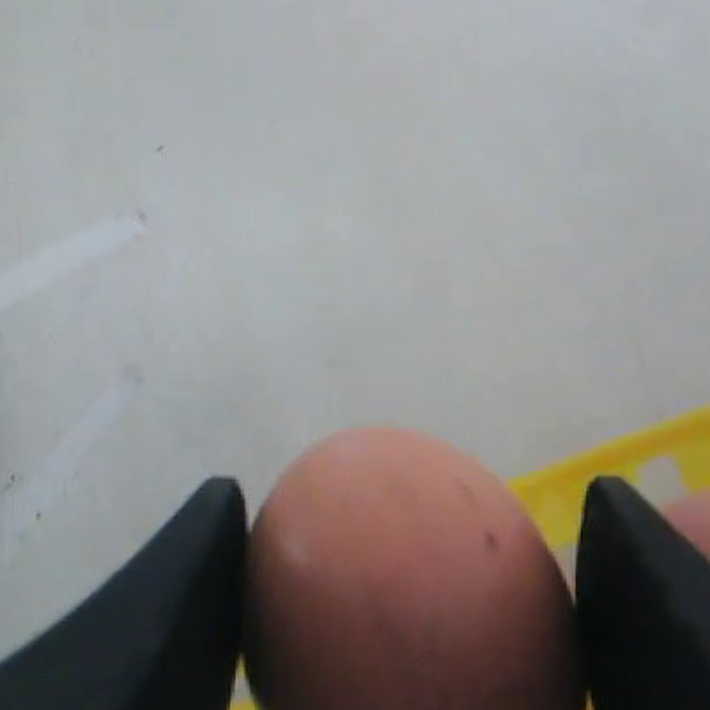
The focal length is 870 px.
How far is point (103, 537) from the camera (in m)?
0.253
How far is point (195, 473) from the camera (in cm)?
25.6
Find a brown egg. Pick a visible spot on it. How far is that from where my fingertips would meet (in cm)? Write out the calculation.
Where the fingertips would meet: pixel (416, 537), depth ≈ 12.0 cm
Brown egg: pixel (413, 625), depth ≈ 9.3 cm
Ahead = object depth - fingertip depth = 9.3 - 12.0 = -2.7 cm
Right of the fingertips ≈ 0.0 cm
Down from the fingertips ≈ 0.2 cm
Distance = √(ahead² + right² + down²) = √((-2.7)² + 0.0² + 0.2²) = 2.7 cm
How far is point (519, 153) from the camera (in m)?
0.294
